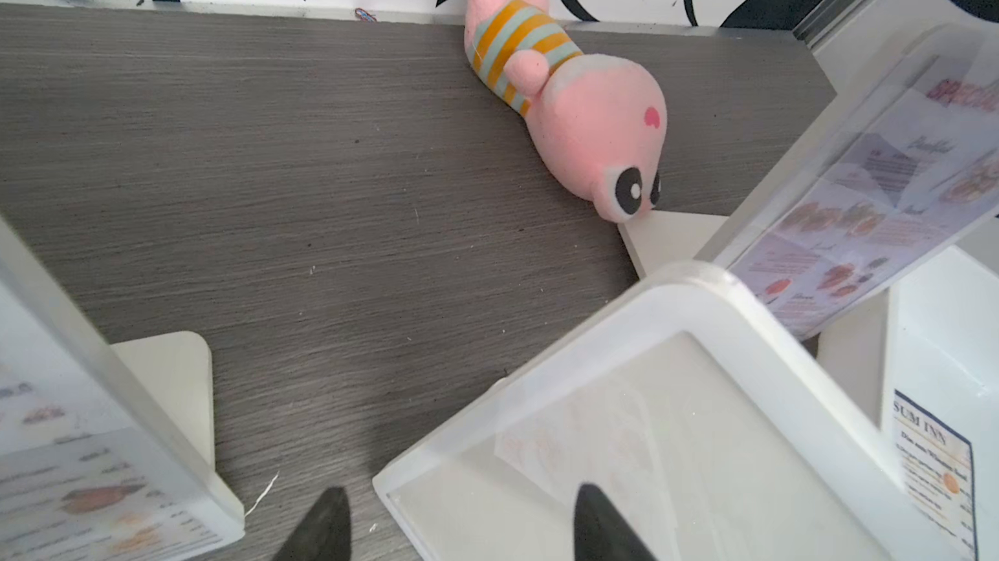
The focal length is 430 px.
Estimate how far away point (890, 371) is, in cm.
28.2
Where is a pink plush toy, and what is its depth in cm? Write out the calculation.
Location: (591, 107)
Edge pixels: (467, 5), (656, 173)
Size in the image = sqrt((656 - 467)^2 + (173 - 5)^2) = 253 px
True size: about 18.5 cm
Depth = focal length * true size / size in the image = 430 * 18.5 / 253 = 31.4 cm
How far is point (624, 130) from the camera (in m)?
0.295
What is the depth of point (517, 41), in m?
0.327
